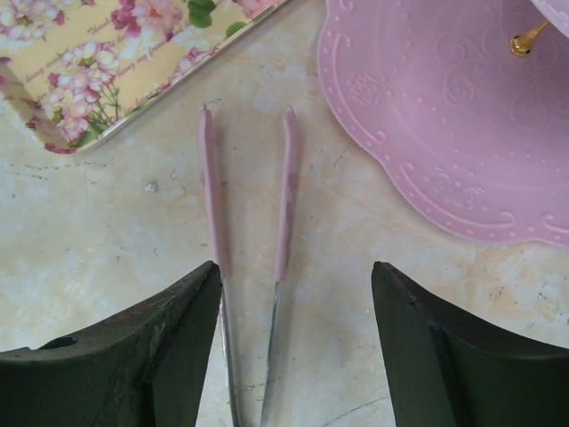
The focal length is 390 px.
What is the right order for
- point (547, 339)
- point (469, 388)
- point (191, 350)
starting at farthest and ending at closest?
point (547, 339), point (191, 350), point (469, 388)

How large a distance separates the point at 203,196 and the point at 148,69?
0.288ft

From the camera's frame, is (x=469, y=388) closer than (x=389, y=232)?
Yes

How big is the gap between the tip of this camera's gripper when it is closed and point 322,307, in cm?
7.7

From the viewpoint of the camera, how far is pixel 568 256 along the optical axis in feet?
0.699

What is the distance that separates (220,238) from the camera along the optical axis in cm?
22.7

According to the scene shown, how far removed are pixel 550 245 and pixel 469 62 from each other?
122 mm

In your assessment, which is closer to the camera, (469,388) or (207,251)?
(469,388)

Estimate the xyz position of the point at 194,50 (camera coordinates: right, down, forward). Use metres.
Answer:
(-0.056, -0.102, 0.245)

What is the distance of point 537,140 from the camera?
22.3 centimetres

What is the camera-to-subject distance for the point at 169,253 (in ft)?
0.747

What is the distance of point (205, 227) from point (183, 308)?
129mm

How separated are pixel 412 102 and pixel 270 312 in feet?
0.495

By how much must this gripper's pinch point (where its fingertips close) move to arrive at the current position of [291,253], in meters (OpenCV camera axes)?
(-0.001, 0.002, 0.075)

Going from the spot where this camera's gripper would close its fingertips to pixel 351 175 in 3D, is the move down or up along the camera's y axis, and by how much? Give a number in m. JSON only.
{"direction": "up", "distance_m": 0.044}

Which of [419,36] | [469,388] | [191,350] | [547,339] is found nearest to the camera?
[469,388]

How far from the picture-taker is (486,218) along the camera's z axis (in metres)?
0.207

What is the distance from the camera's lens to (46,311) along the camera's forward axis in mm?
226

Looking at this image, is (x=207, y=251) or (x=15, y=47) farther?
(x=15, y=47)

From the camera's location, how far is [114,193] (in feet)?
0.774

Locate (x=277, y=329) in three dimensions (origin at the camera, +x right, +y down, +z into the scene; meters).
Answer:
(-0.004, 0.065, 0.217)

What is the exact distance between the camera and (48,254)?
0.761 ft

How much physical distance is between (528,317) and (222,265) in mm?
178

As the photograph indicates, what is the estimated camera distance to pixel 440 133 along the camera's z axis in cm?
22.6

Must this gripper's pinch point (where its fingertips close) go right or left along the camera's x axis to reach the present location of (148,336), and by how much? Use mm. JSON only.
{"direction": "left", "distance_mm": 34}

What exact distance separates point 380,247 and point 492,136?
0.316 ft

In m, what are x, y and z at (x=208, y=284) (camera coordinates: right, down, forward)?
(-0.025, 0.024, 0.131)
